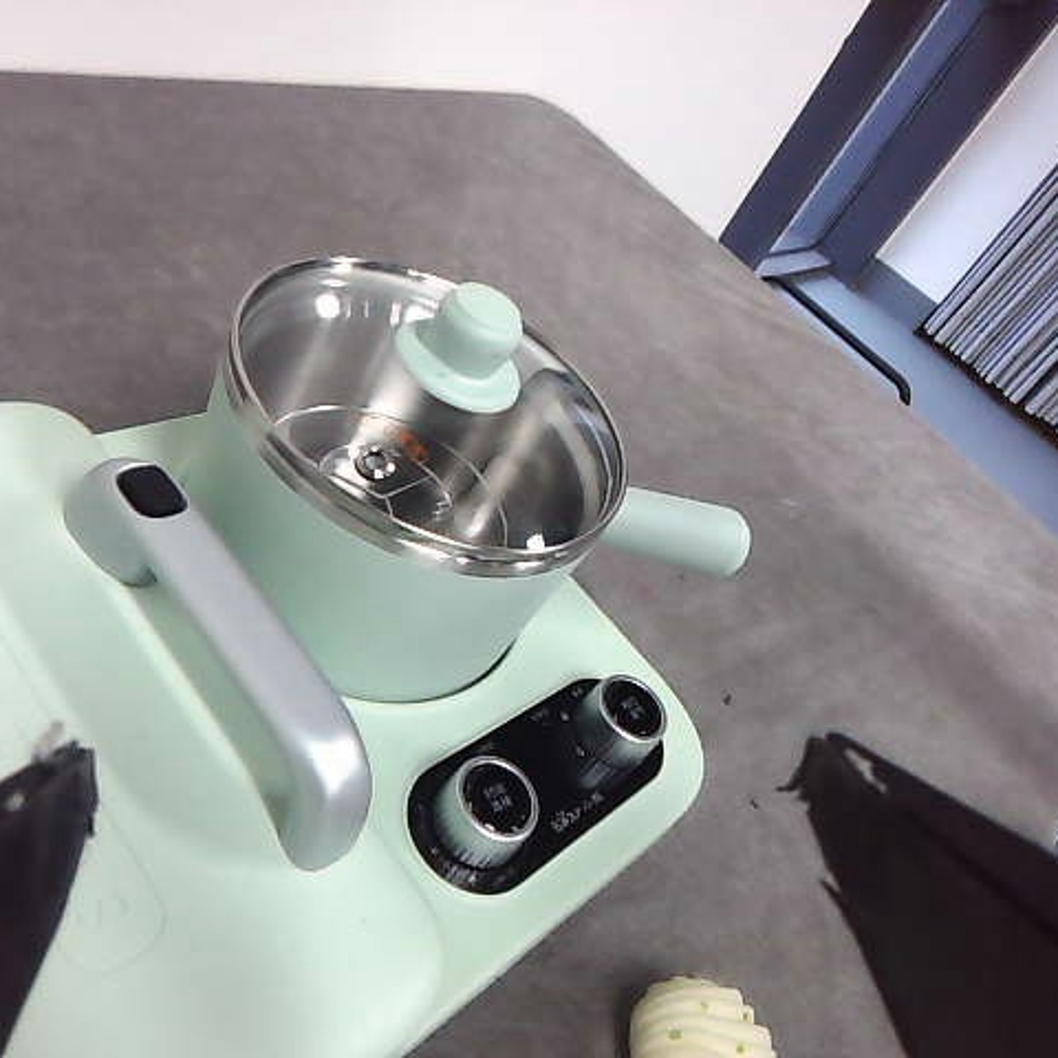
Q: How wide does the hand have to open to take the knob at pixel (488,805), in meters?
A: 0.032 m
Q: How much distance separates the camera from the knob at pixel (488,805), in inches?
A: 13.7 in
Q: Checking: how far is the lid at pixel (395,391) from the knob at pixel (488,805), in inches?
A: 6.0 in
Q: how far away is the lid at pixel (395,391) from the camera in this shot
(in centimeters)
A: 36.5 cm
